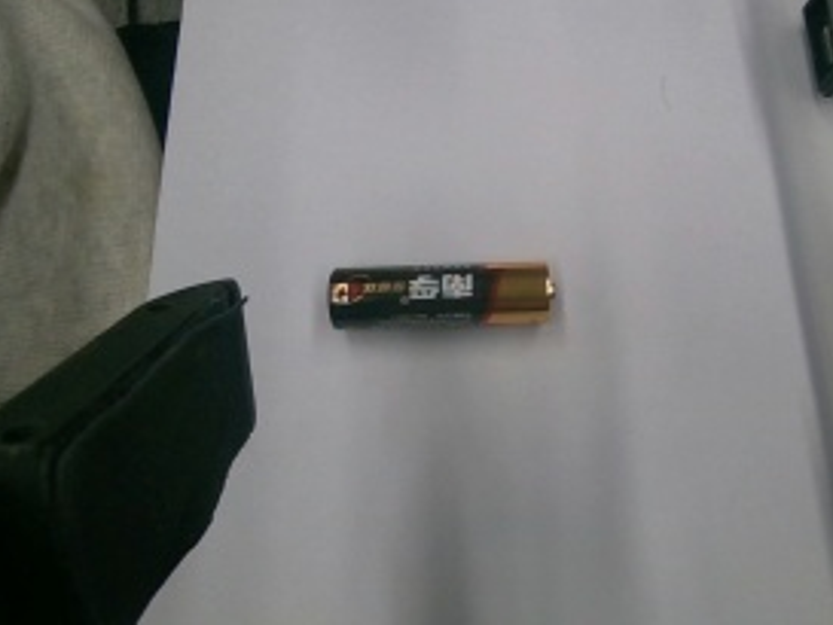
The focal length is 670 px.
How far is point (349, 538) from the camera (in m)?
0.143
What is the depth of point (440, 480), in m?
0.147
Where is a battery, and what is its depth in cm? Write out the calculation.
Location: (434, 297)
Edge pixels: (327, 297), (553, 293)
Apparent size = √((553 - 327)² + (297 - 293)²) = 226 px
Physical size ≈ 4.9 cm
Depth = focal length × physical size / apparent size = 670 × 4.9 / 226 = 14.5 cm
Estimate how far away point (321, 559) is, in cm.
14.2
